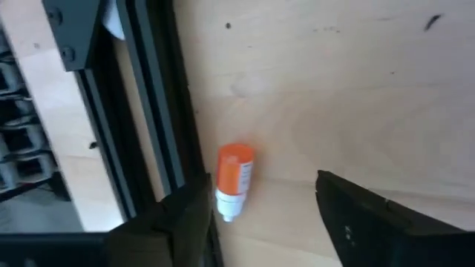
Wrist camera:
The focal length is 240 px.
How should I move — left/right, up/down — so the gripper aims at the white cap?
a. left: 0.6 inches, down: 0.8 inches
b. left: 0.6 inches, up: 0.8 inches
a
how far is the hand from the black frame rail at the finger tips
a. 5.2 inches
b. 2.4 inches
b
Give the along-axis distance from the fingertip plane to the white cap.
0.4 inches
